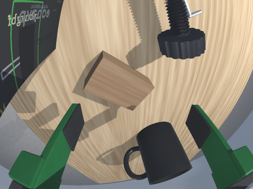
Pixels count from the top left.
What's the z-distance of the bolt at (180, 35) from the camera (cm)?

Maybe 9.0 cm.

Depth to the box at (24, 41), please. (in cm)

I'd estimate 4.4 cm.

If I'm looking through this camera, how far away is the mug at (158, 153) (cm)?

About 17.3 cm.

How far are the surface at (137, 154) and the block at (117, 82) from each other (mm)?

Roughly 263 mm in a straight line.

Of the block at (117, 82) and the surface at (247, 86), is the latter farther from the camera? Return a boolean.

True

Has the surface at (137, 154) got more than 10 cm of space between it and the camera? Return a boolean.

True

